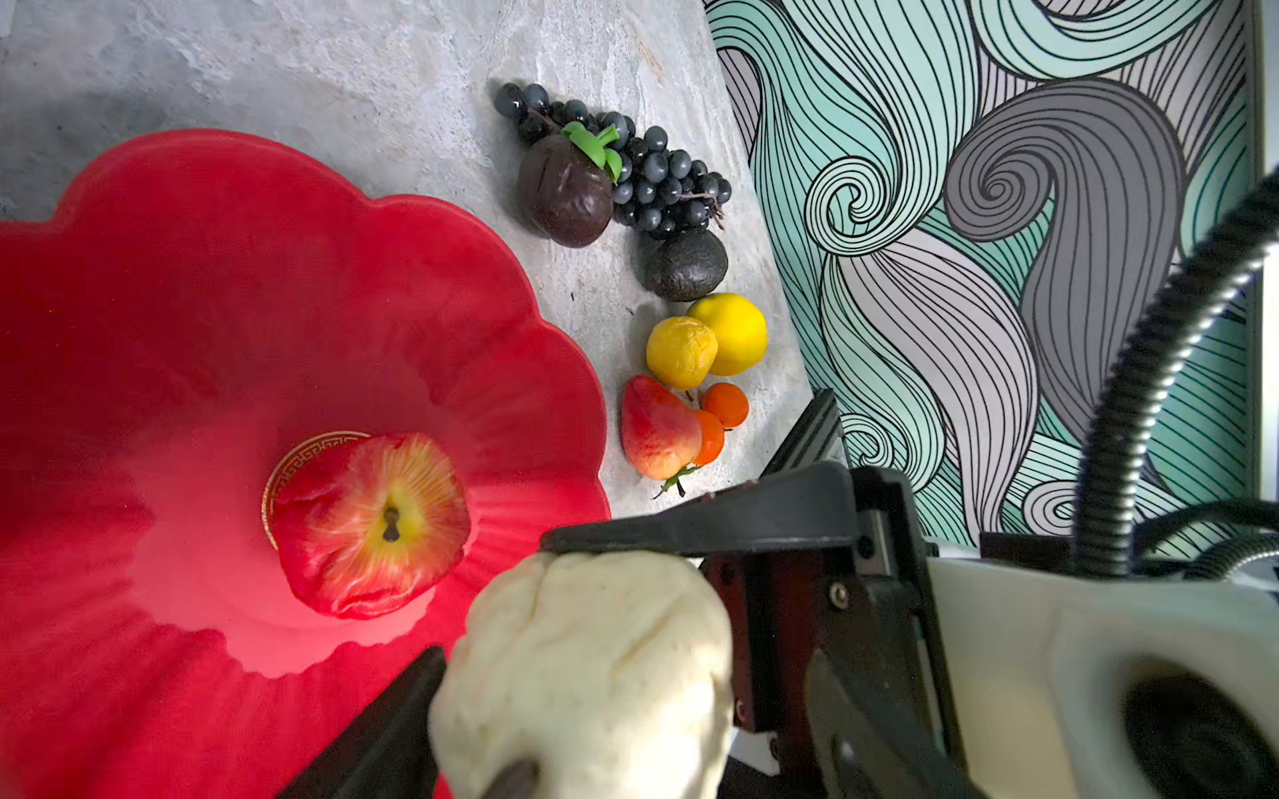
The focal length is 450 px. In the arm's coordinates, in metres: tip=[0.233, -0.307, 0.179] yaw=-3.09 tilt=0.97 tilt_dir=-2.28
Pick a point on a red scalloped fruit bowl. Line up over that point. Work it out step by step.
Red scalloped fruit bowl: pixel (233, 309)
Spot straight below the gripper: (626, 670)
Gap right in the image ≈ -0.061 m
Gap up in the image ≈ 0.102 m
Image right, in the arm's axes = (cos(yaw), sin(yaw)) = (cos(-3.09), sin(-3.09)) = (-0.999, -0.052)
Image up, in the arm's axes = (-sin(yaw), cos(yaw)) = (0.052, -0.999)
Move = gap right × image right + gap up × image up = -0.061 × (-0.999, -0.052) + 0.102 × (0.052, -0.999) = (0.066, -0.099) m
Goal = tip + move = (0.233, -0.307) + (0.066, -0.099) = (0.299, -0.406) m
Distance to move = √(0.066² + (-0.099)²) = 0.119 m
Lined up before moving (within 0.02 m)? 0.119 ≥ 0.02, so no
